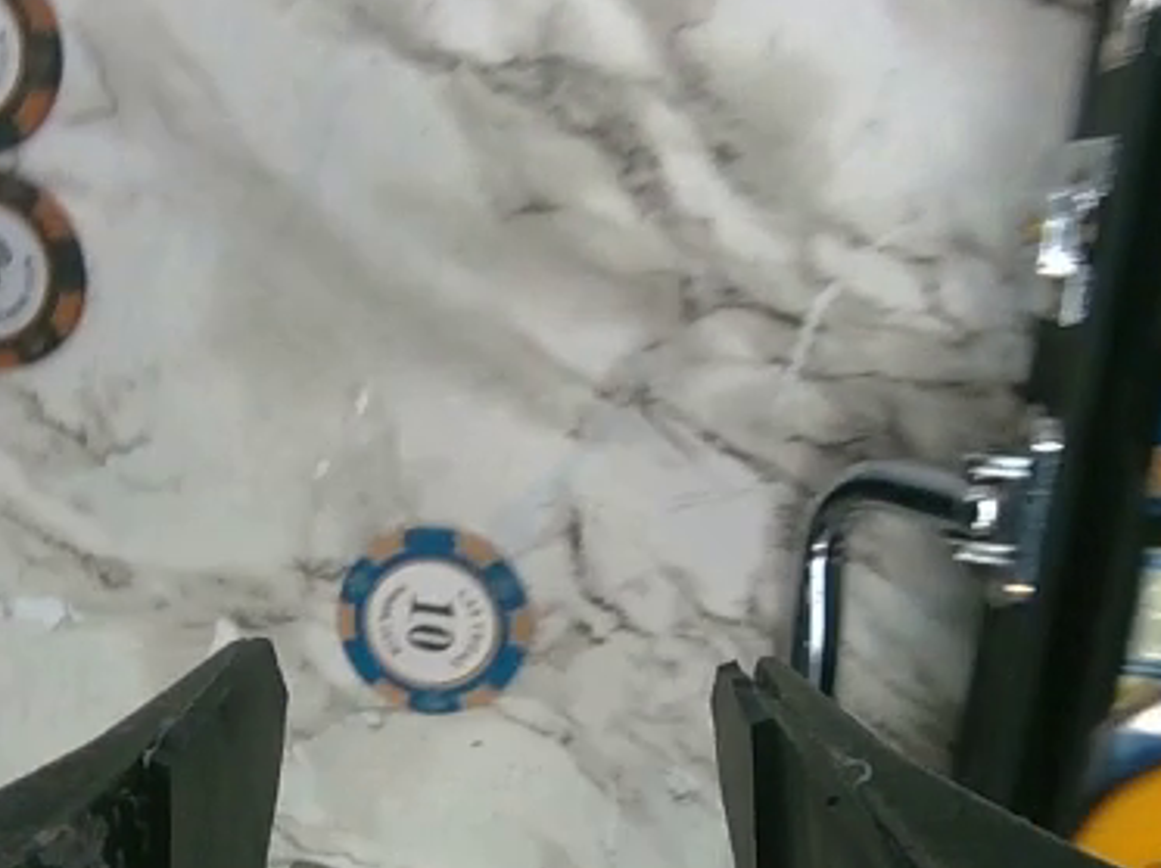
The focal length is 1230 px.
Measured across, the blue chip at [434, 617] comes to 40 millimeters.
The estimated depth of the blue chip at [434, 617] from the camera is 252 millimeters.
